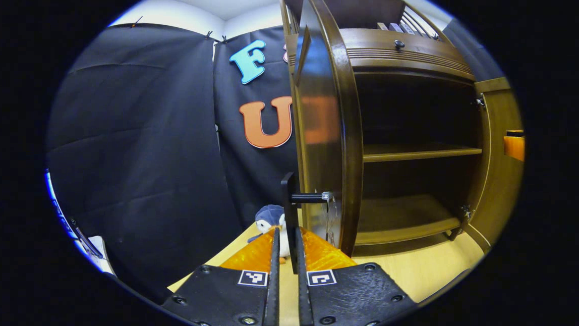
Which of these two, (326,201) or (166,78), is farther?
(166,78)

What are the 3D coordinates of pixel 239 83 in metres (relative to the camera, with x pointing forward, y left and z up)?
(0.746, 0.272, 0.489)

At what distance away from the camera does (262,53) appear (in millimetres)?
692

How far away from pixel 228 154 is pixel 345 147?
823mm

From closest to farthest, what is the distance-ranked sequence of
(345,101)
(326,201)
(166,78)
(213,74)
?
(345,101) → (326,201) → (166,78) → (213,74)

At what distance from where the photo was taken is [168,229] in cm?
50.1

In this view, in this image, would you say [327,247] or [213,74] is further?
[213,74]

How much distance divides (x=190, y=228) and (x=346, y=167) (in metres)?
0.779

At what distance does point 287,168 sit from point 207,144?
42.1 centimetres

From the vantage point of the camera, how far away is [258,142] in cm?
79.2

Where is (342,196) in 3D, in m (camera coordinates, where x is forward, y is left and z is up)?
(0.104, -0.036, -0.026)

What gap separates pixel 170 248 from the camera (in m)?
0.481

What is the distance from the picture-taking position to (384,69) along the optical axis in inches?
9.63

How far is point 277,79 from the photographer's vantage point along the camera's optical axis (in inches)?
28.06

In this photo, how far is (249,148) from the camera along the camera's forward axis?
81.0 centimetres

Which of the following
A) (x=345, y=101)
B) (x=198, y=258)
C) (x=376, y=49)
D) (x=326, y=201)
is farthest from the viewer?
(x=198, y=258)

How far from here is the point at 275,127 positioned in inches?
30.06

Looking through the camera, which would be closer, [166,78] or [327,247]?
[327,247]

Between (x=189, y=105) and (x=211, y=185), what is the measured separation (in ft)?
1.465

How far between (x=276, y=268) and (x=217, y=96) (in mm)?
913

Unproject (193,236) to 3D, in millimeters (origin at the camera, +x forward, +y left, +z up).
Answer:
(594, 456, -403)

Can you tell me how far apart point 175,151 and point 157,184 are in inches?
7.21

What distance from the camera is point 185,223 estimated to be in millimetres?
577
